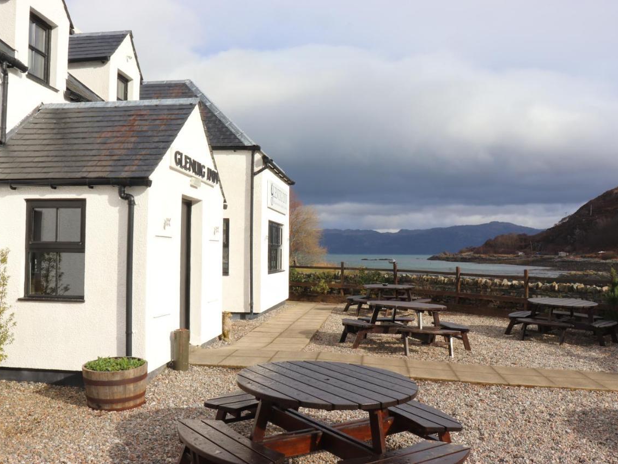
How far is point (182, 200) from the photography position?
737 cm

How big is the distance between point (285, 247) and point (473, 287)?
6045 mm

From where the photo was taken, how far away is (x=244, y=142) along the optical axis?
38.3ft

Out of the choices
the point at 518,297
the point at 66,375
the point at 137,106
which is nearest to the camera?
the point at 66,375

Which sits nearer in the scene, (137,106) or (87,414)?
(87,414)

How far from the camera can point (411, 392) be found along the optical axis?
3.16 metres

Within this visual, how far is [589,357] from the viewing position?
26.9 ft

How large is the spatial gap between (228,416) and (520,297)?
34.8 feet

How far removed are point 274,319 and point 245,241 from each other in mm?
2126

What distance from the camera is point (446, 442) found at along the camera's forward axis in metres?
3.63

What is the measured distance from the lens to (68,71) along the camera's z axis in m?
10.2

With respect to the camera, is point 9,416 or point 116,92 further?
point 116,92

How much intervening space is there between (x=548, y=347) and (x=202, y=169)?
736 cm

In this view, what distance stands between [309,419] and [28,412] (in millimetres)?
3229

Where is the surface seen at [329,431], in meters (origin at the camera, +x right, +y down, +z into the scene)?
(0.15, 1.46, 3.37)

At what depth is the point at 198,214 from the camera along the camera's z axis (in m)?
7.75

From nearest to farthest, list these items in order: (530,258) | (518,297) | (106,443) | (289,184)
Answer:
1. (106,443)
2. (518,297)
3. (289,184)
4. (530,258)

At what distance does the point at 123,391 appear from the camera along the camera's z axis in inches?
190

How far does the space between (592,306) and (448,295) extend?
5186 millimetres

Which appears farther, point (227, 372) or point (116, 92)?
point (116, 92)

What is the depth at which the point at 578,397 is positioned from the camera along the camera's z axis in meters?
5.70

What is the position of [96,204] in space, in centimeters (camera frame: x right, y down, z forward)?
(-272, -35, 586)

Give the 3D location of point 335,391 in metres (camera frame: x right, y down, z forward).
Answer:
(0.18, 1.08, 3.14)
